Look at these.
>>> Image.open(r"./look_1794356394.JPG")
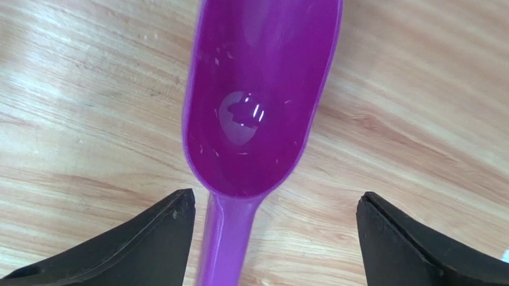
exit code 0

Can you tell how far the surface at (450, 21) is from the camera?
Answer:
Depth: 20.3 cm.
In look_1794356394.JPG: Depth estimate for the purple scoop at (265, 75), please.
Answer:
Looks like 18.6 cm.
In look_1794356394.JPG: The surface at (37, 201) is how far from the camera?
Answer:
Maybe 22.6 cm.
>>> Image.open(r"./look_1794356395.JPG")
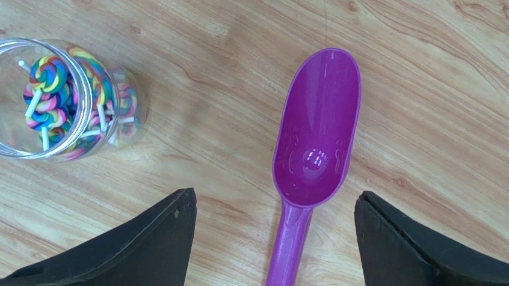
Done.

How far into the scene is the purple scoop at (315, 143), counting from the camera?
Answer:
About 31.6 cm from the camera.
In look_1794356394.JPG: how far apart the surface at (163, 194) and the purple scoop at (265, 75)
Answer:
Around 9.6 cm.
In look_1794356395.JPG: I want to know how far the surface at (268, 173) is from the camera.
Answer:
33.8 cm or so.
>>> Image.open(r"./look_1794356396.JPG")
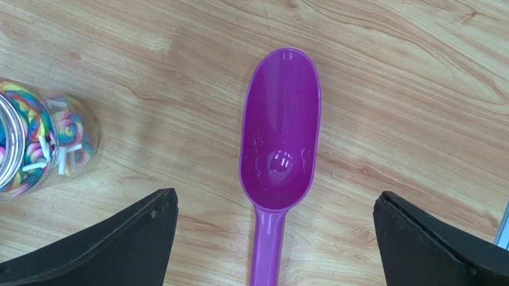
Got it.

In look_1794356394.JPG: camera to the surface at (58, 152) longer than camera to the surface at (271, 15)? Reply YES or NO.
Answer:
YES
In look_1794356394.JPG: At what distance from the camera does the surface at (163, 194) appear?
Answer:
23.0 cm or so.
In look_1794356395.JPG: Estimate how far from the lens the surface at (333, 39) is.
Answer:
Its depth is about 33.4 cm.
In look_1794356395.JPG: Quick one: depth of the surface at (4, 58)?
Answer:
Roughly 23.0 cm.
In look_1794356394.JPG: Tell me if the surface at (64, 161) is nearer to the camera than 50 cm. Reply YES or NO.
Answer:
YES
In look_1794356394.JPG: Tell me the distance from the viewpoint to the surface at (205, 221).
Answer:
That's 23.7 cm.
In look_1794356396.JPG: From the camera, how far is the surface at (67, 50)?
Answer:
About 32.1 cm from the camera.
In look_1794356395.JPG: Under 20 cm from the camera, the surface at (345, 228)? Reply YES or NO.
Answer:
NO
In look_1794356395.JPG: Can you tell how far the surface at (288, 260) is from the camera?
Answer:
Estimated at 31.8 cm.
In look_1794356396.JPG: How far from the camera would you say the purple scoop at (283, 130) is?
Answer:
I'd say 30.7 cm.
